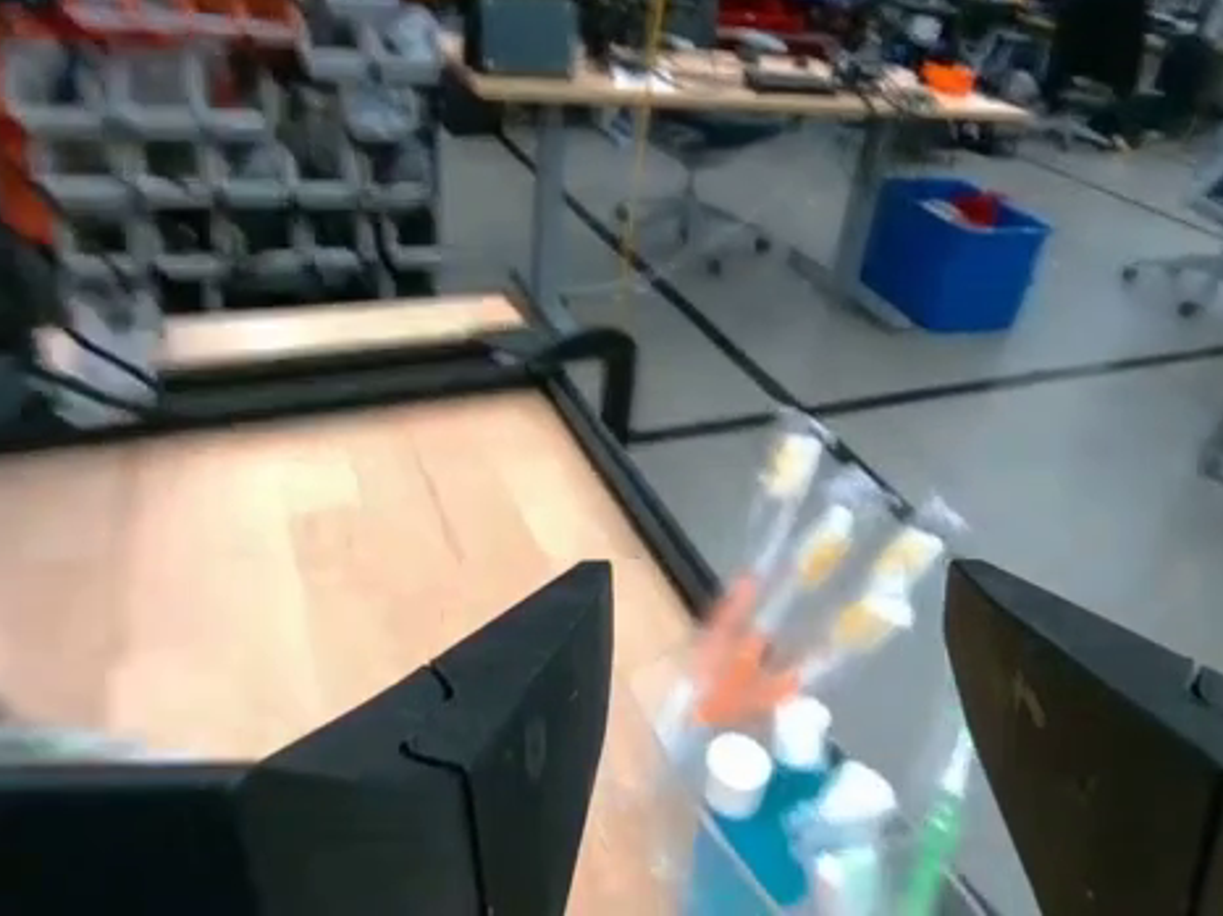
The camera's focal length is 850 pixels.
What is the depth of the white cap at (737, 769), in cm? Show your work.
True size ≈ 3.0 cm
Edges: (735, 818), (740, 736)
Size in the image = √((740 − 735)² + (818 − 736)²) = 82 px
Distance from the camera = focal length × true size / size in the image = 850 × 3.0 / 82 = 31.1 cm
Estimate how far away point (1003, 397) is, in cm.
270.9
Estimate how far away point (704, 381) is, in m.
2.54
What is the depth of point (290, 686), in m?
0.43
